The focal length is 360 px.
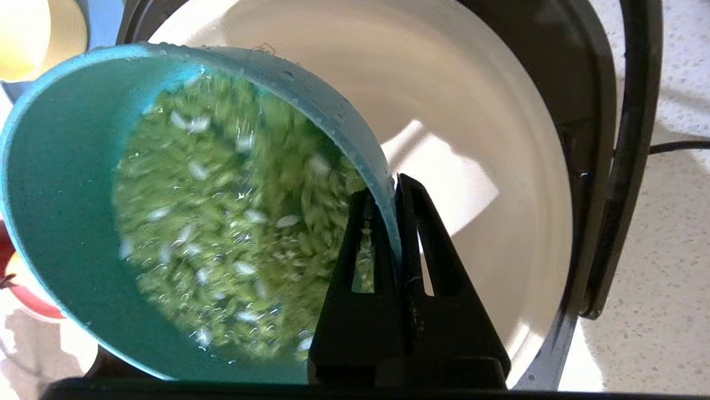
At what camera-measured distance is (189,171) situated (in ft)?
0.528

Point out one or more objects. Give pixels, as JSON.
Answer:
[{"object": "pot", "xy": [499, 183]}]

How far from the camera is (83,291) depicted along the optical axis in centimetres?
15.8

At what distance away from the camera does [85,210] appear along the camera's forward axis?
160 millimetres

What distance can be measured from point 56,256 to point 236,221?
0.256ft

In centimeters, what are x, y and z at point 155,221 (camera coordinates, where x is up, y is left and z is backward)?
(-1.0, 9.6, -17.0)

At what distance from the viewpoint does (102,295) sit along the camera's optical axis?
0.164 m

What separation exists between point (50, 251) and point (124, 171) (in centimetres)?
4.4

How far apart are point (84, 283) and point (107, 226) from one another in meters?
0.027

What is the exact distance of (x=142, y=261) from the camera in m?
0.176

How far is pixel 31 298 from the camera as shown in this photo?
1.428ft

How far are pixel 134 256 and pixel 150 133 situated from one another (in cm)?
6.3

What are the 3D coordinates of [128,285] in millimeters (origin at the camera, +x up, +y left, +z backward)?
(-41, 112, -174)

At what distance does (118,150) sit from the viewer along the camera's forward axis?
6.21 inches

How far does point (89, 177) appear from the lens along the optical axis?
15.5cm
